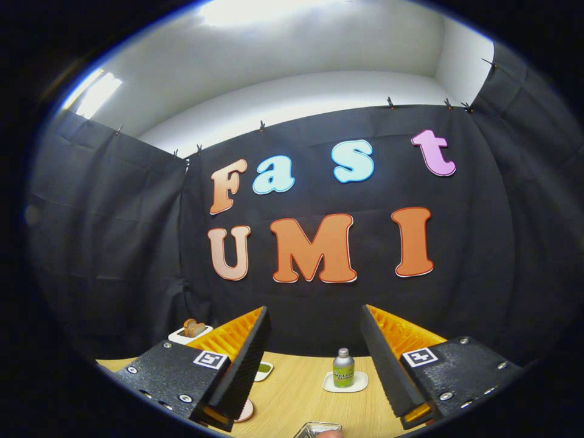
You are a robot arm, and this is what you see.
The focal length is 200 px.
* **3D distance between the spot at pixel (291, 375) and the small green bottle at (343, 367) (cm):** 27
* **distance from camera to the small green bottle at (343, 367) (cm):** 36
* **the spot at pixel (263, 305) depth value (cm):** 82
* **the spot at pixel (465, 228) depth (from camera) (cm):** 56
